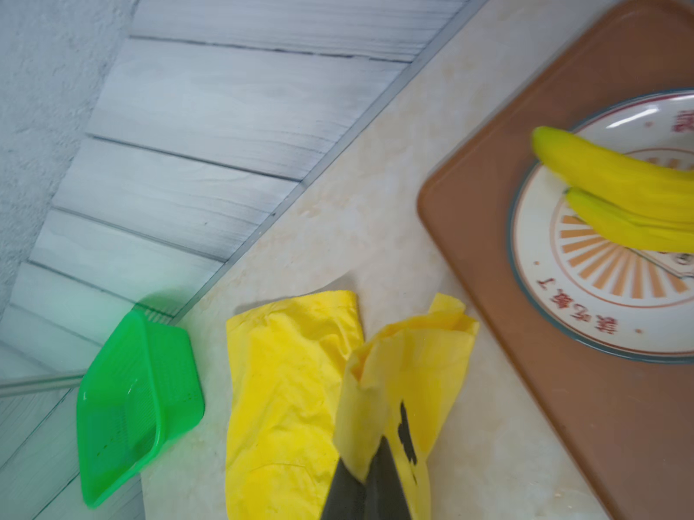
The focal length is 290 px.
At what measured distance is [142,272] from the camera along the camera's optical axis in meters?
0.564

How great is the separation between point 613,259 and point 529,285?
0.068 metres

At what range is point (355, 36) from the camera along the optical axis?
355mm

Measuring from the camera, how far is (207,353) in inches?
23.68

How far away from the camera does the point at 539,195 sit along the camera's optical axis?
0.874ft

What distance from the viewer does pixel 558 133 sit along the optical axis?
0.216 m

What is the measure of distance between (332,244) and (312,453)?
27.0cm

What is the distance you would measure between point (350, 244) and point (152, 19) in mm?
300

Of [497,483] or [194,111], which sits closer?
[497,483]

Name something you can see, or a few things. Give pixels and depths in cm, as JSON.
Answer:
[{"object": "plate", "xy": [540, 279], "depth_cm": 25.8}]

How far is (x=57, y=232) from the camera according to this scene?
1.484ft

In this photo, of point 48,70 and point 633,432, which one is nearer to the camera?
point 633,432

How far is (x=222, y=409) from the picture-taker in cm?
55.5

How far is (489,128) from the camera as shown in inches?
12.50

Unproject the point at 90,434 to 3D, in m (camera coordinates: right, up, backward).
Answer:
(-0.569, -0.365, -0.679)

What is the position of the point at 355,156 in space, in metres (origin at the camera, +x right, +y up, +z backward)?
(0.015, 0.144, -0.440)

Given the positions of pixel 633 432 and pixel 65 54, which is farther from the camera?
pixel 65 54

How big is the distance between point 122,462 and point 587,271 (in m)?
0.931
